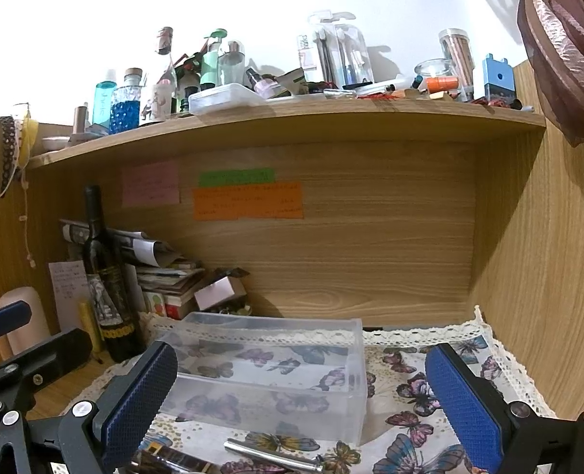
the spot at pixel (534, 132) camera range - 25.7 centimetres
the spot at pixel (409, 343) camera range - 42.6 centimetres
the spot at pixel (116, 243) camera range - 41.5 centimetres
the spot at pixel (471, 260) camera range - 47.1 centimetres
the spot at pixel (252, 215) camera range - 52.4 centimetres
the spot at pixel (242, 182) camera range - 51.6 centimetres
